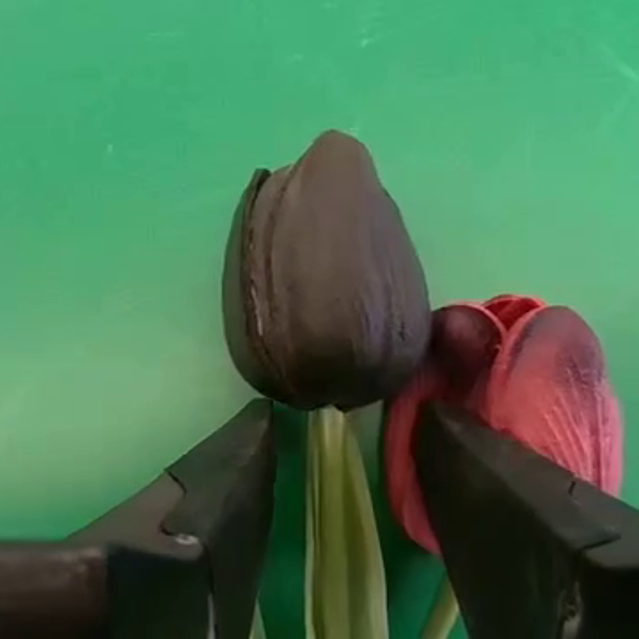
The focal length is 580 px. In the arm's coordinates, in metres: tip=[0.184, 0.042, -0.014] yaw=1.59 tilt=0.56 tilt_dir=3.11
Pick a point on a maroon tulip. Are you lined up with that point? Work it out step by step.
Maroon tulip: at (325, 276)
Spot straight below the gripper: (331, 427)
Offset right in the picture ~ -0.004 m
Offset up in the picture ~ 0.020 m
Picture right, in the arm's axes = (cos(yaw), sin(yaw)) = (cos(1.59), sin(1.59)) = (-0.019, 1.000)
Picture up, in the arm's axes = (-sin(yaw), cos(yaw)) = (-1.000, -0.019)
Move = offset right * picture right + offset up * picture up = -0.004 * (-0.019, 1.000) + 0.020 * (-1.000, -0.019) = (-0.020, -0.004) m
New position = tip + move = (0.184, 0.042) + (-0.020, -0.004) = (0.164, 0.038) m
Distance to move = sqrt((-0.020)**2 + (-0.004)**2) = 0.02040 m
Lined up (within 0.02 m)? 0.02040 >= 0.02, so no
